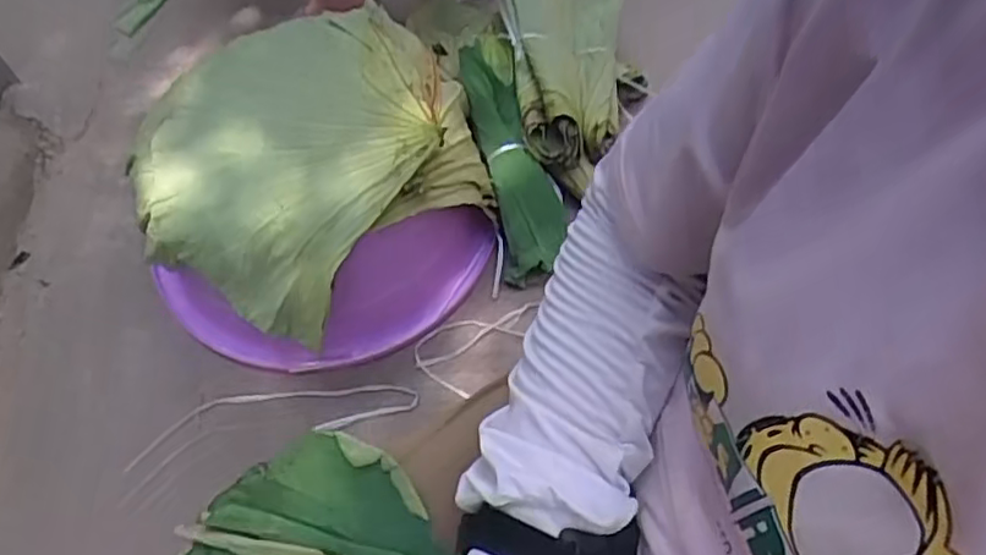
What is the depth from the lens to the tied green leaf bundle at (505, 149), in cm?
100.2
